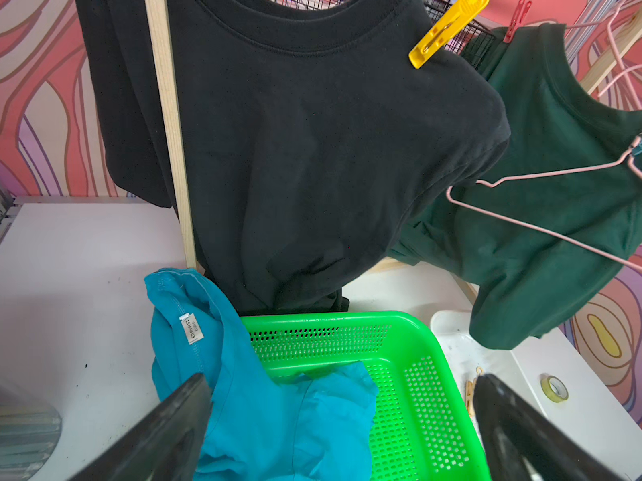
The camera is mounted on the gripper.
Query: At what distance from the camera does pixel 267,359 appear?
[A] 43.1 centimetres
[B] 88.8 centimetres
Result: [A]
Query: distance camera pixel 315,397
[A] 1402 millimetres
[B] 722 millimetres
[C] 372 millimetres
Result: [C]
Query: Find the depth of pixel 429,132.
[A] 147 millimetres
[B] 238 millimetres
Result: [B]
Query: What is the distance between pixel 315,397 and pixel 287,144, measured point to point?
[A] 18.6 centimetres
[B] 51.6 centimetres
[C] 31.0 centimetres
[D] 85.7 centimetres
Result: [C]
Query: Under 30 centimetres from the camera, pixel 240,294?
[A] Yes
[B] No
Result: [B]
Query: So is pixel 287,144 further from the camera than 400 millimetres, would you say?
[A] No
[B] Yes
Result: [A]
